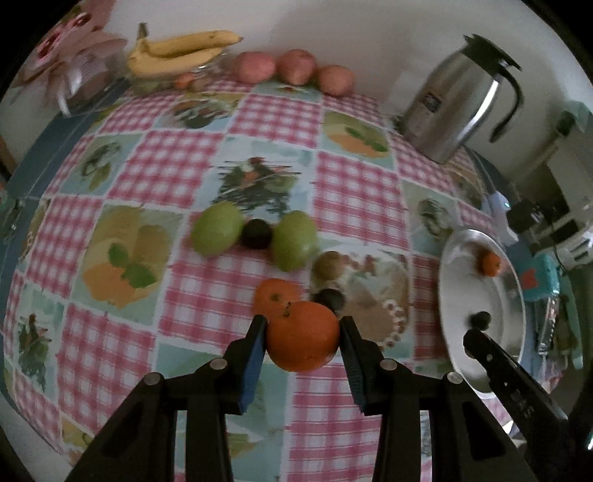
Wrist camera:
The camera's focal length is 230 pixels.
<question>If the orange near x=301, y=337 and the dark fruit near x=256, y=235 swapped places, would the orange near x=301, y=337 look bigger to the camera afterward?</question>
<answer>No.</answer>
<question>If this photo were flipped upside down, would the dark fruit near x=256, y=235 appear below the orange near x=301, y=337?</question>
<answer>Yes.</answer>
